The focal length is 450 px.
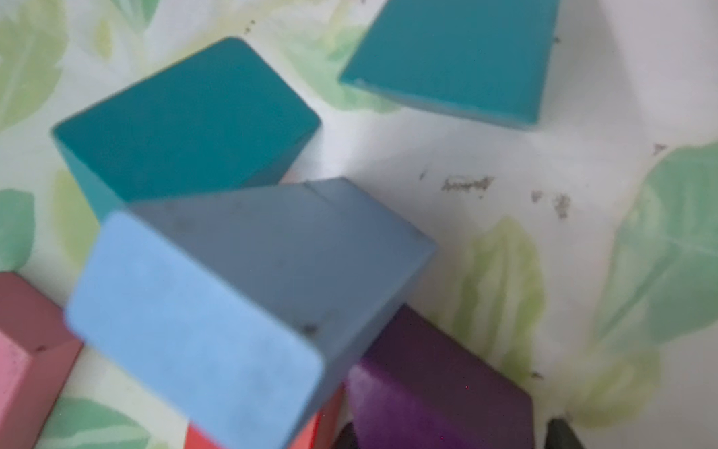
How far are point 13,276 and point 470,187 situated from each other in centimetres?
12.7

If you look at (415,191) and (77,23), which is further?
(77,23)

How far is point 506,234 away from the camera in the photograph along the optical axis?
0.324ft

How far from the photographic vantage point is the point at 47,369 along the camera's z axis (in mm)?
138

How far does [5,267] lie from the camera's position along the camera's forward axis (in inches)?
5.88

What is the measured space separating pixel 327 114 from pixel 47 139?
0.258 feet

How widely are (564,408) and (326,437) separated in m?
0.053

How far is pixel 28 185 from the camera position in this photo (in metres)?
0.143

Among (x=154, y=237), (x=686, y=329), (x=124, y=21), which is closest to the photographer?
(x=154, y=237)

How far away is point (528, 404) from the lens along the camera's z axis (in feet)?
0.316

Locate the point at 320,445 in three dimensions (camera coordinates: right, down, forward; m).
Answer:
(-0.007, 0.043, 0.105)

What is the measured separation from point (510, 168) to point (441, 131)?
1.7 cm

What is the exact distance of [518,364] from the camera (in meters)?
0.102

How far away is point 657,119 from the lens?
0.275ft

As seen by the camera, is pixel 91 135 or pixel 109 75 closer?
pixel 91 135

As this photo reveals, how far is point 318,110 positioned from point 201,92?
0.081ft

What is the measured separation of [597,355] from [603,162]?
0.040 m

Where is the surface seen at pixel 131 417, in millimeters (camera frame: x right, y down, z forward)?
(-58, 47, 142)

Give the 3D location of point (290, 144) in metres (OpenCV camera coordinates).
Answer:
(-0.014, -0.017, 0.106)

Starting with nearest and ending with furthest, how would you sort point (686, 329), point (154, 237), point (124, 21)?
point (154, 237), point (686, 329), point (124, 21)

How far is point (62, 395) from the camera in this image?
0.491 ft

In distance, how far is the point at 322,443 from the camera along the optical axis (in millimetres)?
106
